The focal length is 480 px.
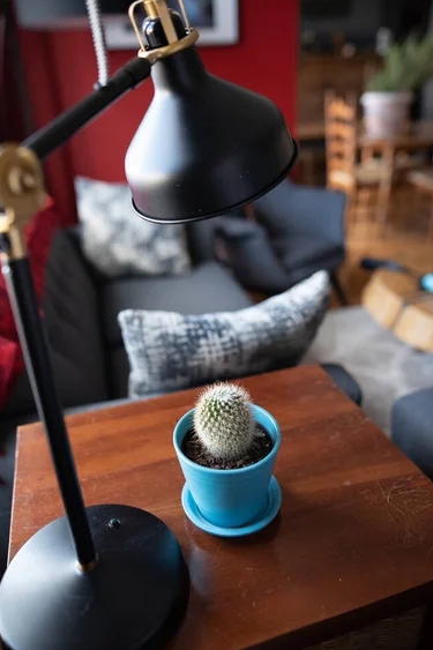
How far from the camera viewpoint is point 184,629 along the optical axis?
0.62 metres

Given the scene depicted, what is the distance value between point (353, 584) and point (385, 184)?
3.65 metres

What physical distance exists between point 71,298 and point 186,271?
665mm

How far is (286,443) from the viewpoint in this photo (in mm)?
933

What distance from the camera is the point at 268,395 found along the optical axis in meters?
1.07

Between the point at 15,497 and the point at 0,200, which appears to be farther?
the point at 15,497

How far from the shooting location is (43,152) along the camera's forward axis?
0.42m

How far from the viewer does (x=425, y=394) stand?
1.40 meters

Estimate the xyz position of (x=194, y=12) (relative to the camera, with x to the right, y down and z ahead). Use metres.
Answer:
(-0.12, -1.73, 2.67)

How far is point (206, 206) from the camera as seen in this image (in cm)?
51

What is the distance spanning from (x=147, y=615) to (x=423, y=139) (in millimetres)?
3812

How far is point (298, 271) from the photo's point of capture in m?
2.48

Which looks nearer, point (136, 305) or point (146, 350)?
point (146, 350)

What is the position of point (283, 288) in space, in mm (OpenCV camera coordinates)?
(333, -184, 2402)

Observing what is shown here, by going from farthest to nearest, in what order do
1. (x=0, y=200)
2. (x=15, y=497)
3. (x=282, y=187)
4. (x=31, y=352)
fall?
1. (x=282, y=187)
2. (x=15, y=497)
3. (x=31, y=352)
4. (x=0, y=200)

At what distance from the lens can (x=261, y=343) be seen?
1.11m

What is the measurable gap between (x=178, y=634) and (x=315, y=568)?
0.21 metres

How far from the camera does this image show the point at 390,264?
2.44 m

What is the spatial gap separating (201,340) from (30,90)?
7.64 feet

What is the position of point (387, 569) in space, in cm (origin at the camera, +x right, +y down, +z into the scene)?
(24, 35, 69)

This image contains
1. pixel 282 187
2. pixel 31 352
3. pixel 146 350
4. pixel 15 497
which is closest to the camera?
pixel 31 352

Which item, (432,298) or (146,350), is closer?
(146,350)

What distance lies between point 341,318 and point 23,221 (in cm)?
241
